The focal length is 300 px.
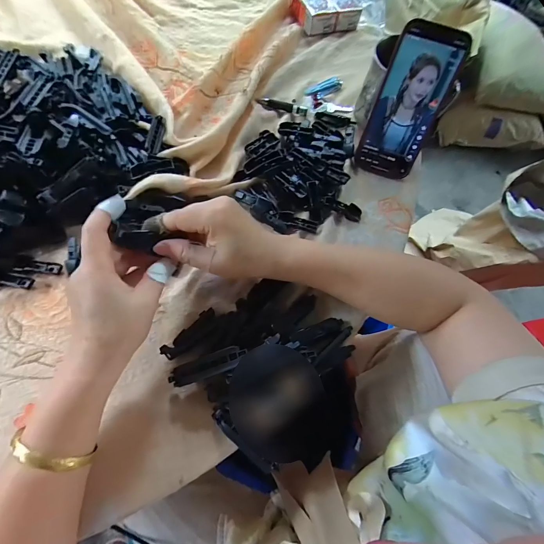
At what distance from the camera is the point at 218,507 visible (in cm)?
47.3

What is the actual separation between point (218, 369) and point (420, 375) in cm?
23.9

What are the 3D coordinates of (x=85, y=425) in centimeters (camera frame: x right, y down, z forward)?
(-13.9, 11.5, 22.6)

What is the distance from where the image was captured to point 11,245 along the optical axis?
0.319m

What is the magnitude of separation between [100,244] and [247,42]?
1.441 ft

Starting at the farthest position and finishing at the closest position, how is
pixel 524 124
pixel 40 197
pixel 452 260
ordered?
1. pixel 524 124
2. pixel 452 260
3. pixel 40 197

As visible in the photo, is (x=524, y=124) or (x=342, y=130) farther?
(x=524, y=124)

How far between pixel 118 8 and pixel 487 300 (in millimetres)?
719

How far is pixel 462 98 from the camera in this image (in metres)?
1.661

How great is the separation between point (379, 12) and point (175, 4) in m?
0.377

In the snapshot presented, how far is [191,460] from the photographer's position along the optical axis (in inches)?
10.61

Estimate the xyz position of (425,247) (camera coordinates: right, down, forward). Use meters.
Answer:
(0.570, -0.089, 1.124)

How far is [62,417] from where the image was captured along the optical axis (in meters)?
0.210

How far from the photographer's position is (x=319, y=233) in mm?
366

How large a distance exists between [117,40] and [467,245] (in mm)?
1190

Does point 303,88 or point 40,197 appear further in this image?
point 303,88

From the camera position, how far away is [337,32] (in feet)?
1.785

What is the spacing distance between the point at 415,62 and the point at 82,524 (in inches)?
21.85

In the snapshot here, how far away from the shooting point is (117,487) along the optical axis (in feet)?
0.846

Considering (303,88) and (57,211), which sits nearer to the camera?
(57,211)

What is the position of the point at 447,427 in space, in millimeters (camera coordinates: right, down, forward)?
(140, 124, 241)

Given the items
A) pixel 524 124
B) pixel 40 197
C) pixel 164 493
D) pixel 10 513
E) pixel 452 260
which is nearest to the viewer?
pixel 10 513

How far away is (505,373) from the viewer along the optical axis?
236 millimetres
